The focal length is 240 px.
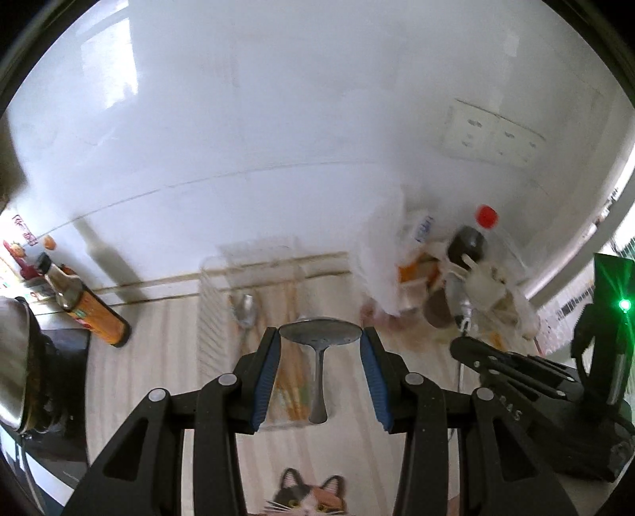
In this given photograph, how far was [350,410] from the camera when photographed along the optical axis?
31.5 centimetres

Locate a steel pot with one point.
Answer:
(16, 357)

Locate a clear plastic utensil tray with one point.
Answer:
[254, 318]

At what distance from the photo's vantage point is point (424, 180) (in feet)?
1.048

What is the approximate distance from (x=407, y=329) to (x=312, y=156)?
29.9cm

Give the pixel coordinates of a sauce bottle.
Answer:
(85, 308)

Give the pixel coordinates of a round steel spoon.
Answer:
[320,359]

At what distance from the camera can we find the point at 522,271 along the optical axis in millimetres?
336

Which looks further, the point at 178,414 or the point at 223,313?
the point at 223,313

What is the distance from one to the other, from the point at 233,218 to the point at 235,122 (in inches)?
5.40

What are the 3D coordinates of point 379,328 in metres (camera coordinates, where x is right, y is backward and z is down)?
(0.096, -0.386, 0.095)

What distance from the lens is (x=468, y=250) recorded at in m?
0.299

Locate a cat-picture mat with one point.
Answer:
(310, 494)

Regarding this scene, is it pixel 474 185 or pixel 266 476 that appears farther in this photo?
pixel 474 185

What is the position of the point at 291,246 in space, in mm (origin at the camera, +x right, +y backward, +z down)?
(-47, -384, -38)

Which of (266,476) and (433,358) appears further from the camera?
(433,358)

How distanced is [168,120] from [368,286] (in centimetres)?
33.9

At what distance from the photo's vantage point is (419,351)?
37.0cm

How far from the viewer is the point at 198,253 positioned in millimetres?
349

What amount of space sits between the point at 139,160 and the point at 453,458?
60.0 centimetres

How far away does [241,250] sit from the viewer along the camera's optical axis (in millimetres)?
365

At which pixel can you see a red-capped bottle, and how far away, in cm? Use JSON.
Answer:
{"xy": [482, 238], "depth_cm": 30.2}

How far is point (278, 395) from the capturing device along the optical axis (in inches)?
12.65
